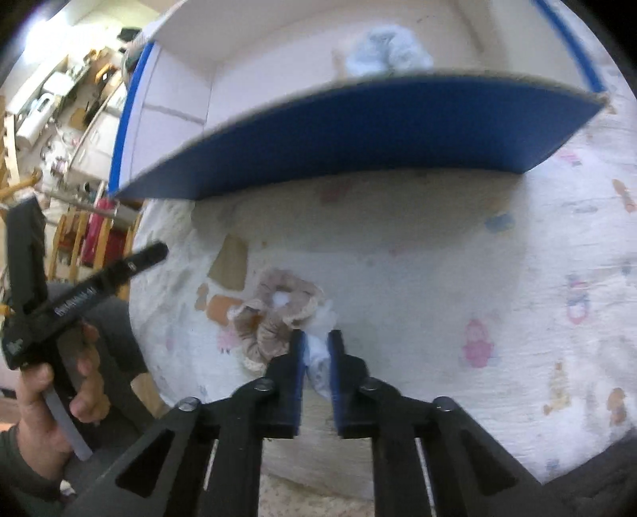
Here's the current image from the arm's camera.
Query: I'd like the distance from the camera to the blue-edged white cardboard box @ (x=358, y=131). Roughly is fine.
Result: 9 cm
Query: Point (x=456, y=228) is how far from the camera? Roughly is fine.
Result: 13 cm
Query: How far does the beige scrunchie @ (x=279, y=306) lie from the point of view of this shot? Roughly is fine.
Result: 14 cm
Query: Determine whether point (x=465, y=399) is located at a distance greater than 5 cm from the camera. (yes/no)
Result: yes
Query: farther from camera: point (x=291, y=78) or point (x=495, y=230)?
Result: point (x=291, y=78)
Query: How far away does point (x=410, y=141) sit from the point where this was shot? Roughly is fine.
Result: 10 cm
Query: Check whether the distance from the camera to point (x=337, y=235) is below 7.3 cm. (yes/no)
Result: no
